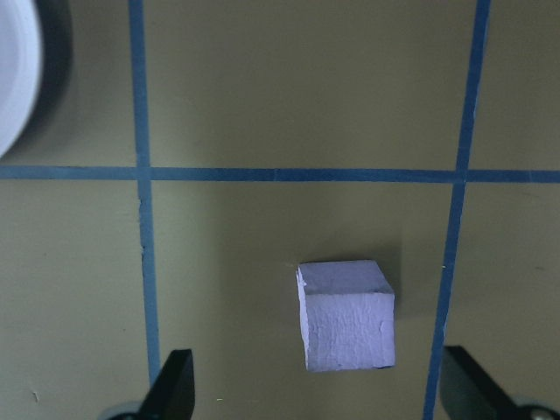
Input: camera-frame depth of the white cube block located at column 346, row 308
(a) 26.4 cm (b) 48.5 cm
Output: (a) 26.4 cm
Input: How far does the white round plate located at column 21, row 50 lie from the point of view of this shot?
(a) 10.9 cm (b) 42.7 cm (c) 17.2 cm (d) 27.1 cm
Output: (d) 27.1 cm
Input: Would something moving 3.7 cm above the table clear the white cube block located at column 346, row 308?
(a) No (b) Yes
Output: (a) No
